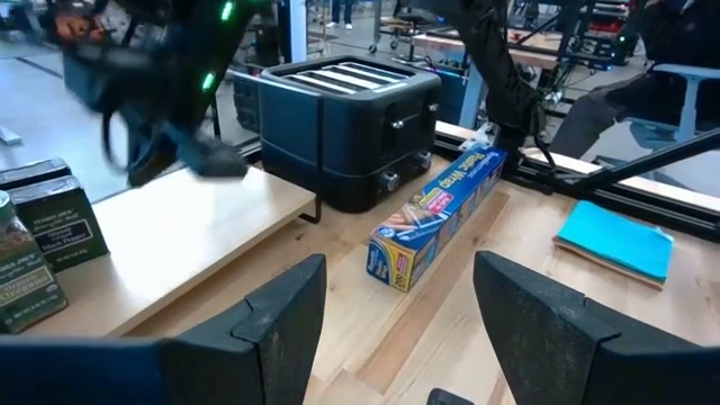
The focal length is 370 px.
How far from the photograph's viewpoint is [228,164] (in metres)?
0.300

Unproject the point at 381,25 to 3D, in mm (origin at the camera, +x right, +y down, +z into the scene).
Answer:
(225, -2116, 4257)

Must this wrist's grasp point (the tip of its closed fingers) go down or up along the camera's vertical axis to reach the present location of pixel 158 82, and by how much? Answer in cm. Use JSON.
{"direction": "up", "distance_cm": 11.7}

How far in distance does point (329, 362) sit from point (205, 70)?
27.8cm

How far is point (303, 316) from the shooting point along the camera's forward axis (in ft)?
0.267

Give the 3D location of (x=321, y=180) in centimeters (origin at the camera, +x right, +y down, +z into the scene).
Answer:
(-6.0, -3.6, 53.1)

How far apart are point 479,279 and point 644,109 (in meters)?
2.315

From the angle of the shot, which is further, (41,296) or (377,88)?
(377,88)

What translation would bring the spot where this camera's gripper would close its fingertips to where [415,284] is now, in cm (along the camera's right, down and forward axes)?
(5.2, 7.4, 32.1)

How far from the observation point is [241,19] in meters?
0.289

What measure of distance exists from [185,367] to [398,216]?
1.330 ft

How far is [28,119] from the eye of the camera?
3.031m

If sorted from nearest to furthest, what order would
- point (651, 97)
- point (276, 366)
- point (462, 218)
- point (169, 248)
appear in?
point (276, 366) < point (169, 248) < point (462, 218) < point (651, 97)

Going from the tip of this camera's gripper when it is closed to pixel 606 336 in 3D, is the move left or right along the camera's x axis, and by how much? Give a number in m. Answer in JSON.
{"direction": "right", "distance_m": 0.029}

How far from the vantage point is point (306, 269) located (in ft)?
0.303

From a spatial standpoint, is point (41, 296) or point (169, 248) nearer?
point (41, 296)

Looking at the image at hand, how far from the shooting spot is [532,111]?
1.973 feet

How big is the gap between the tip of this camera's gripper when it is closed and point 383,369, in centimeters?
26.2

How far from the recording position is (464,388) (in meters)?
0.325

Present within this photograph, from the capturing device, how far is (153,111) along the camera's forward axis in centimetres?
29.7

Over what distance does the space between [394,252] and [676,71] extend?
80.91 inches

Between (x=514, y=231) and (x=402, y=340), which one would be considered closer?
(x=402, y=340)

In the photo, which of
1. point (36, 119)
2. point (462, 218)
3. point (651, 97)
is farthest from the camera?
point (36, 119)

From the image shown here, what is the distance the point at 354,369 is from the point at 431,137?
0.424 meters

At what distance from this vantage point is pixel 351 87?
1.822ft

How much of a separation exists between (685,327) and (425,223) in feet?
1.010

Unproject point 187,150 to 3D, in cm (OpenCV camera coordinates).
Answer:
(-14.2, -4.5, 29.4)
